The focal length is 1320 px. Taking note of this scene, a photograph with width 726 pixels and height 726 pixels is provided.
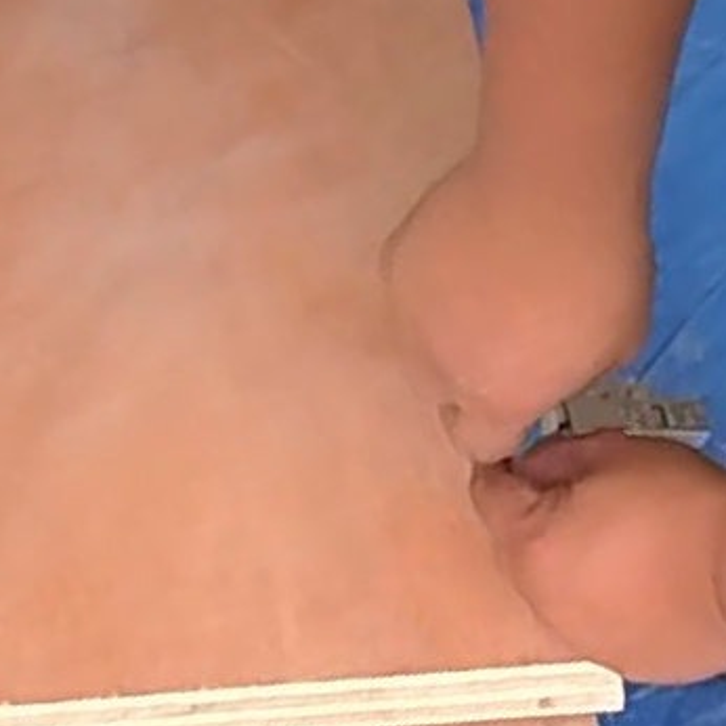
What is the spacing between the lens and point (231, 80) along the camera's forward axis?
2.415 feet

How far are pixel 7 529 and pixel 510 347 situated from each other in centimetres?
25.0

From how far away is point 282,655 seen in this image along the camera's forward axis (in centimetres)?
55.8

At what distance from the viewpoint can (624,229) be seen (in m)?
0.45

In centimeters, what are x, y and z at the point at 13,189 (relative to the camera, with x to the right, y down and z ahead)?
(-18.7, -9.2, 68.9)

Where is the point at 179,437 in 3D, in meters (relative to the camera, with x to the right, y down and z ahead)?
(-0.085, 0.034, 0.616)

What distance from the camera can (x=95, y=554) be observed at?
58.1 cm

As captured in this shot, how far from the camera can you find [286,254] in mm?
667

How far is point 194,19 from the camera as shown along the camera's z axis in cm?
76.5

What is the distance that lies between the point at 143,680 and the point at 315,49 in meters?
0.37

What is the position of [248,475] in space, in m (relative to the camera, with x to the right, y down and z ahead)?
(-0.052, 0.049, 0.604)

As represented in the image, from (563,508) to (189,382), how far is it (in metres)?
0.20

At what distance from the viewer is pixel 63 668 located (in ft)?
1.81

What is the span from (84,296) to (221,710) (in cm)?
21.5

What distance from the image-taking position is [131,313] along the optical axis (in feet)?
2.13

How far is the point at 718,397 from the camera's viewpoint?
4.662ft
